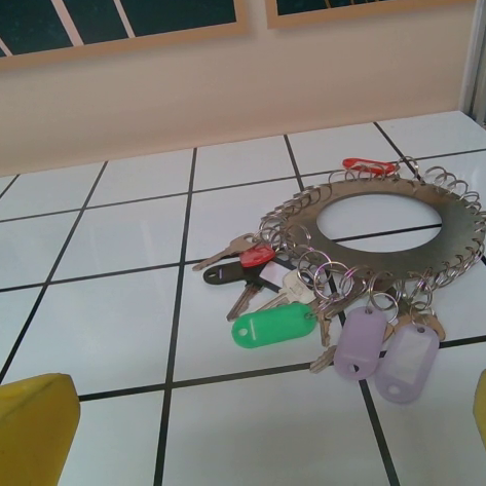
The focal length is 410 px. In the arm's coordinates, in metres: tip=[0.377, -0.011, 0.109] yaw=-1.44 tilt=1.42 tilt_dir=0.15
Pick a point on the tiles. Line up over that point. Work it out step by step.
Tiles: at (92, 332)
Where the gripper would land: below the picture
Error right in the picture ≈ -0.122 m
Error up in the picture ≈ 0.116 m
Picture right, in the arm's axes = (cos(yaw), sin(yaw)) = (cos(-1.44), sin(-1.44)) = (0.130, -0.991)
Picture up, in the arm's axes = (-sin(yaw), cos(yaw)) = (0.991, 0.130)
Move = error right · picture right + error up · picture up = -0.122 · (0.130, -0.991) + 0.116 · (0.991, 0.130) = (0.099, 0.136) m
Goal = tip + move = (0.377, -0.011) + (0.099, 0.136) = (0.476, 0.125) m
Length of the move = √(0.099² + 0.136²) = 0.168 m
Lined up to begin with (within 0.02 m)? 0.168 ≥ 0.02, so no
